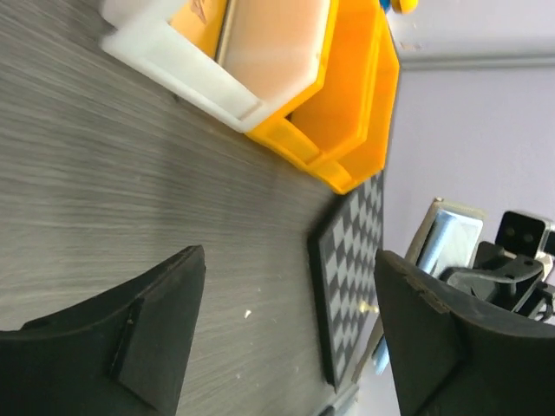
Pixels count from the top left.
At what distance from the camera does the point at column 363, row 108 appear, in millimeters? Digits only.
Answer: 365
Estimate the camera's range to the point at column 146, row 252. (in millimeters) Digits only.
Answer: 249
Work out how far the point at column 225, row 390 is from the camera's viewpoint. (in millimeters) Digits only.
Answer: 350
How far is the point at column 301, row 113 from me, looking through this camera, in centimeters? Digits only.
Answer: 38.4
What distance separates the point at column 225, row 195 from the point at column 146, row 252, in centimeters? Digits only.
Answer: 9.0
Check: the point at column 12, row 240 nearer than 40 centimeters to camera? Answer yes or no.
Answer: yes
